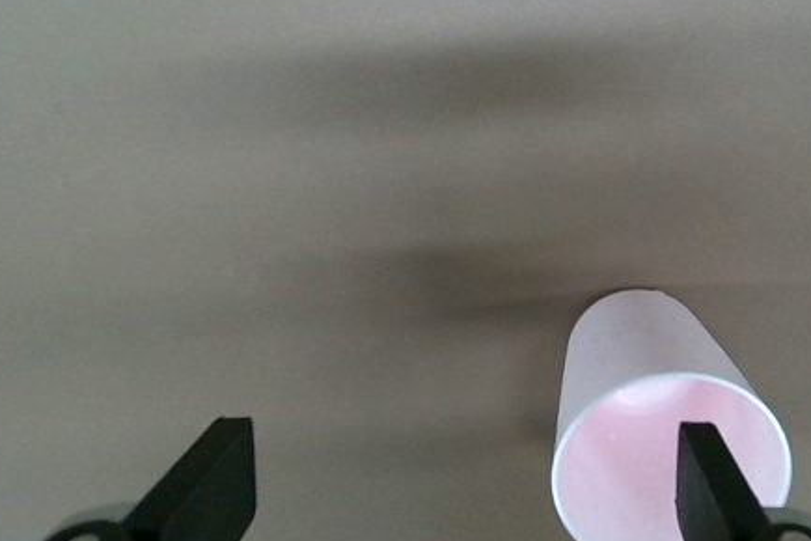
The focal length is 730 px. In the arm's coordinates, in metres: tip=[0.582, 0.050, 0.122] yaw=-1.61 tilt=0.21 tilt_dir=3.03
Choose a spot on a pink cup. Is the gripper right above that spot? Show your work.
Pink cup: pixel (647, 372)
Where the gripper would land: (493, 225)
Error right in the image ≈ 0.050 m
Error up in the image ≈ -0.021 m
Image right, in the arm's axes = (cos(yaw), sin(yaw)) = (cos(-1.61), sin(-1.61)) = (-0.039, -0.999)
Image up, in the arm's axes = (-sin(yaw), cos(yaw)) = (0.999, -0.039)
Move = error right × image right + error up × image up = 0.050 × (-0.039, -0.999) + (-0.021) × (0.999, -0.039) = (-0.023, -0.049) m
Target = tip + move = (0.582, 0.050) + (-0.023, -0.049) = (0.559, 0.001) m
Length of the move = √((-0.023)² + (-0.049)²) = 0.054 m
Lined up (within 0.02 m)? 0.054 ≥ 0.02, so no
